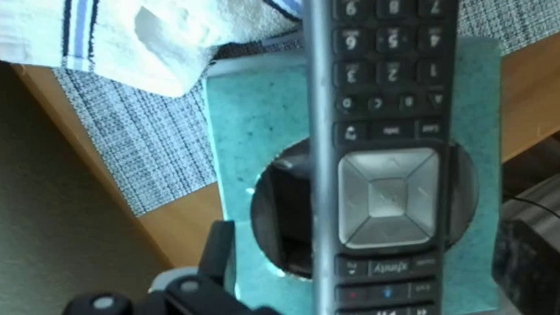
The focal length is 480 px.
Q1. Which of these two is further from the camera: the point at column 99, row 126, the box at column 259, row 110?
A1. point at column 99, row 126

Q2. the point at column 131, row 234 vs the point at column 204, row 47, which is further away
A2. point at column 131, row 234

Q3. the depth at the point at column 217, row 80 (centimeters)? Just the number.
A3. 16.9

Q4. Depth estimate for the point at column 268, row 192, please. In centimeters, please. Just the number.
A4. 17.8

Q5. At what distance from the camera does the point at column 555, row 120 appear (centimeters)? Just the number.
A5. 33.0

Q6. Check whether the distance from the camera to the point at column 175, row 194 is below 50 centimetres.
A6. Yes

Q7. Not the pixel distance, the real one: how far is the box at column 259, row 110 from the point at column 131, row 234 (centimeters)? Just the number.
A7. 18.0

